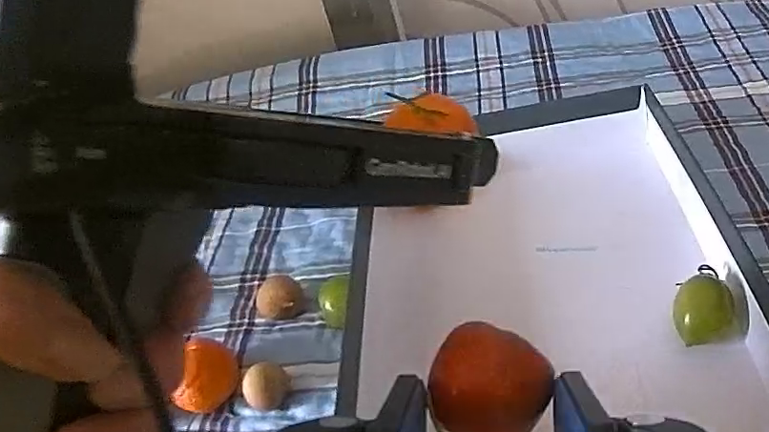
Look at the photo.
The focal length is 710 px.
> Can I get the width of the green fruit at (709, 314)? (Unit: centimetres) A rough figure will do.
Approx. 3 centimetres
> How far from the camera would you say the green fruit at (709, 314) is? (Unit: centimetres) A rough figure will do.
Approx. 29 centimetres
> distance camera the red fruit at (491, 382)
(Unit: centimetres) A rough figure will do.
Approx. 14 centimetres
